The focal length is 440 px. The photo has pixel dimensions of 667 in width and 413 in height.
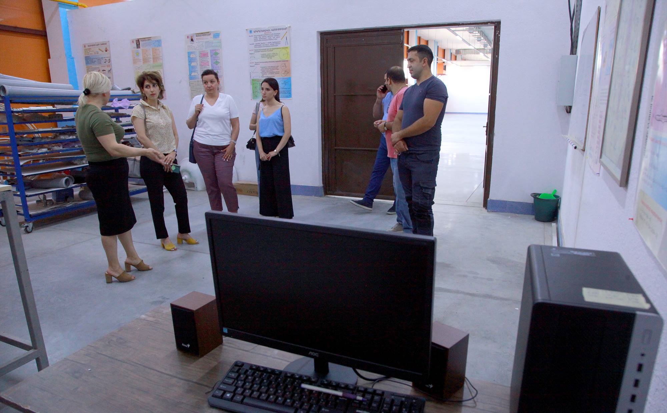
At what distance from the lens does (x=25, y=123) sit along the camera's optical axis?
4.51 meters

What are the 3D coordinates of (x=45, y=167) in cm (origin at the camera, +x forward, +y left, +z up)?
(450, 291, 40)

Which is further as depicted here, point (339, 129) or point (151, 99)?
point (339, 129)

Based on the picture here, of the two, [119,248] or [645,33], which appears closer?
[645,33]

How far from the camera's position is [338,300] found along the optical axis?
3.18ft

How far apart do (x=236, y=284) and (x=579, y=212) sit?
206 cm

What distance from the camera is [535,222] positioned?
4.26 m

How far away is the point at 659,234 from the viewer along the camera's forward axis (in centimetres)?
88

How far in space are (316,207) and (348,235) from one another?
13.4 feet

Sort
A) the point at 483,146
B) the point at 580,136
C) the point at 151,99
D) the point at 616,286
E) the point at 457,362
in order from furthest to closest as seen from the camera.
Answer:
the point at 483,146 > the point at 151,99 > the point at 580,136 > the point at 457,362 > the point at 616,286

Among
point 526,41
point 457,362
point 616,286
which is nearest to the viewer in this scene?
point 616,286

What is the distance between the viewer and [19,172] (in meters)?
4.16

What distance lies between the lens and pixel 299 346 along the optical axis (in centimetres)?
105

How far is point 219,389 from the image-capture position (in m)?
1.03

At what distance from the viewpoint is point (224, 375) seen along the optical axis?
1.11 m

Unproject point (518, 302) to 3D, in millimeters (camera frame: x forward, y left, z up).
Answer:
(2635, -1098, -568)

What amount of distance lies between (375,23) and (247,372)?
14.7 ft

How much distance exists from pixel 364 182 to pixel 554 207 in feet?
6.84

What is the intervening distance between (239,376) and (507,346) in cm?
156

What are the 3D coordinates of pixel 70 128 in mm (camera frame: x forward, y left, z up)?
(4660, 2754, 817)

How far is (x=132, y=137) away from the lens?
5.34 metres

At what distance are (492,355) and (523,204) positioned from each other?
9.22 ft

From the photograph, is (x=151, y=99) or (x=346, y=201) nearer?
(x=151, y=99)
